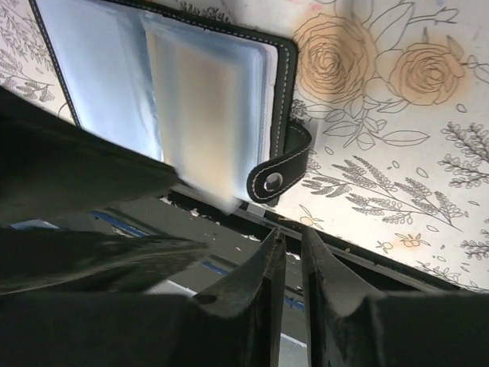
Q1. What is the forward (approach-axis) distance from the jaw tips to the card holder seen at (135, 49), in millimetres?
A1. It's 96 millimetres.

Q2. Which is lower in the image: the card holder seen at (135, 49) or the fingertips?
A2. In the image, the fingertips appear lower than the card holder seen at (135, 49).

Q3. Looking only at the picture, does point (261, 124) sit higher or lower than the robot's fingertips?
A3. In the picture, point (261, 124) appears higher than the robot's fingertips.

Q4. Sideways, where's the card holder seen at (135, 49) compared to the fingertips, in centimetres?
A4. 9 centimetres to the left, more or less.

